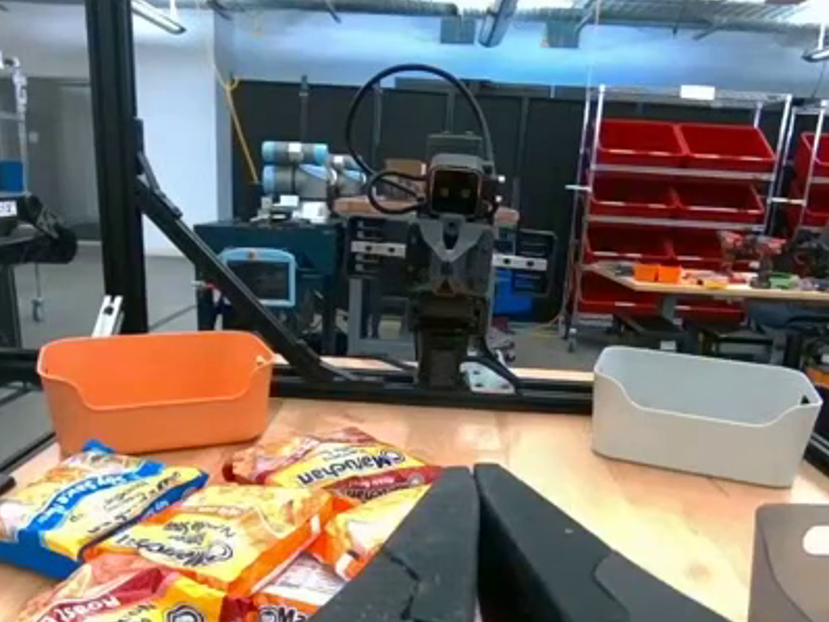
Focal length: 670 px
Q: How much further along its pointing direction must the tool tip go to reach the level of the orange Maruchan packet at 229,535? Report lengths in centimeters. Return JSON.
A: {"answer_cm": 23.6}
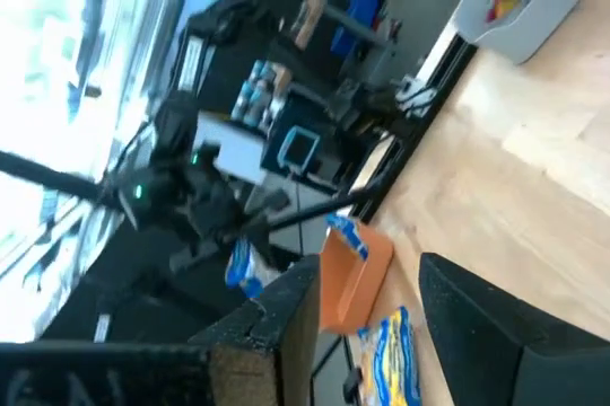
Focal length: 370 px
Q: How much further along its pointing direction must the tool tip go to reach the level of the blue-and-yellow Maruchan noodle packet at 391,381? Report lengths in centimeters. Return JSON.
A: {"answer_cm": 26.2}
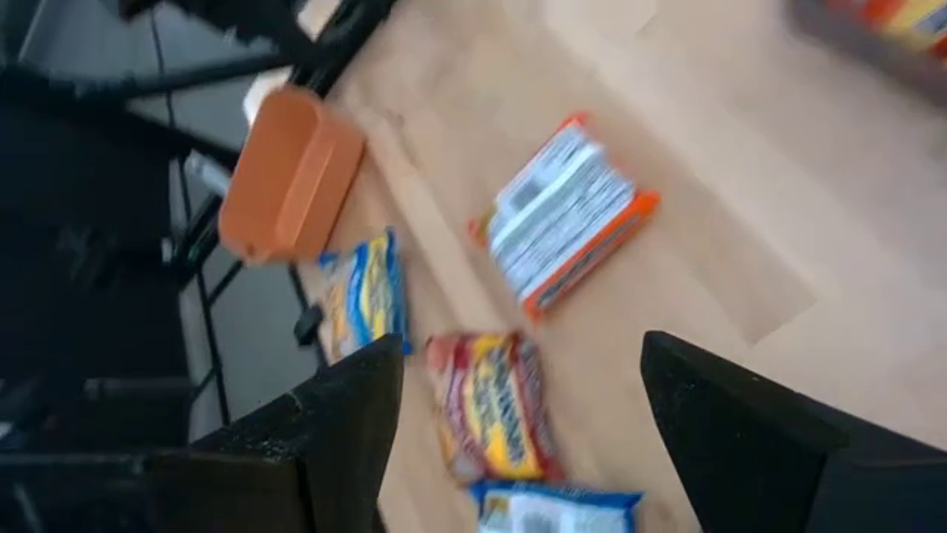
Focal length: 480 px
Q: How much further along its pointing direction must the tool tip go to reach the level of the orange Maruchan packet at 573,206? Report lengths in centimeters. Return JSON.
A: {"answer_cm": 26.9}
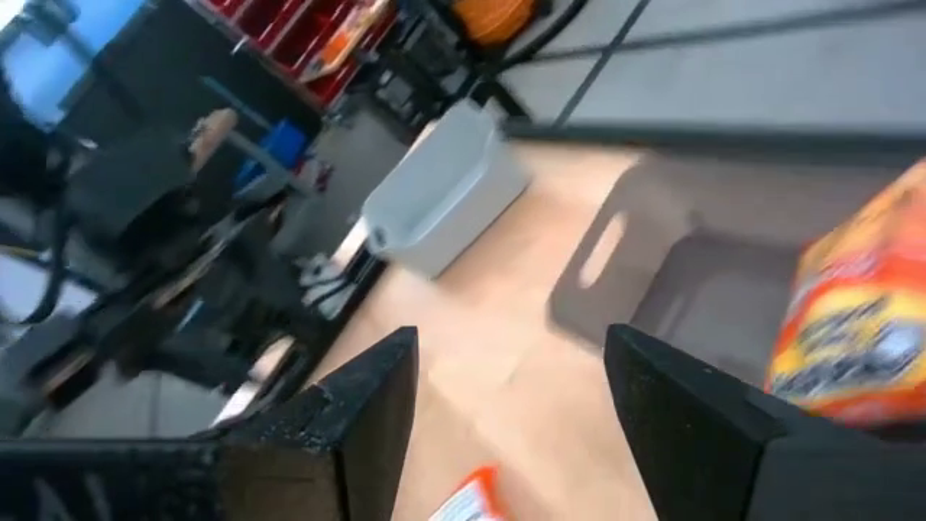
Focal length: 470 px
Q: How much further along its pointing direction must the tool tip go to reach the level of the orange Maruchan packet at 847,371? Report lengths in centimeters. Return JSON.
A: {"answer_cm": 6.7}
